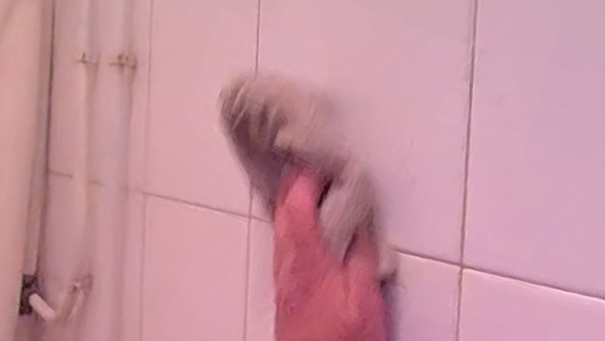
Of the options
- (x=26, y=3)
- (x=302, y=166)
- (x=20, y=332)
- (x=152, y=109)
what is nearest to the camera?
(x=302, y=166)

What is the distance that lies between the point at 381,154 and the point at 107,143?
424 mm

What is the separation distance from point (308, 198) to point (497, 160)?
10.8cm

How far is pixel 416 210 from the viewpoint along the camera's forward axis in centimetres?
34.0

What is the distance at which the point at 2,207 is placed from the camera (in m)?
0.826

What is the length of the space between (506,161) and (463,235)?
1.78 inches

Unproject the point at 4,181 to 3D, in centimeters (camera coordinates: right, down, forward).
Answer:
(-40.2, 1.5, 81.7)

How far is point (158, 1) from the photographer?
627 mm

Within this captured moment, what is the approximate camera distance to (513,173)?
31.5cm

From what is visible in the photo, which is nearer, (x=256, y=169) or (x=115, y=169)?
(x=256, y=169)

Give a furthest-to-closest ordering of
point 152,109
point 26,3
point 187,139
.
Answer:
point 26,3
point 187,139
point 152,109

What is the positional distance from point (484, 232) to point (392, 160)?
68 millimetres

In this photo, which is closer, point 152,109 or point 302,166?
point 302,166

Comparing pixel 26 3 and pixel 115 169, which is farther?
pixel 26 3

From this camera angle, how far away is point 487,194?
1.022 feet

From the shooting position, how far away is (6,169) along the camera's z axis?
2.680 ft

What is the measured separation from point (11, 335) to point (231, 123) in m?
0.664

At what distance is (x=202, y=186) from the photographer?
0.770m

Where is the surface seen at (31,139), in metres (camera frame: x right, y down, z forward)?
(-0.376, -0.044, 0.840)

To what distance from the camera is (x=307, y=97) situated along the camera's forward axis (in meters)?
0.362

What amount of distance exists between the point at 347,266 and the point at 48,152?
664mm

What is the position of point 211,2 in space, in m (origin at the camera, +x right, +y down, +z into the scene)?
(-0.105, -0.194, 0.699)

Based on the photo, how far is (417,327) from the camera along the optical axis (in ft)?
1.101
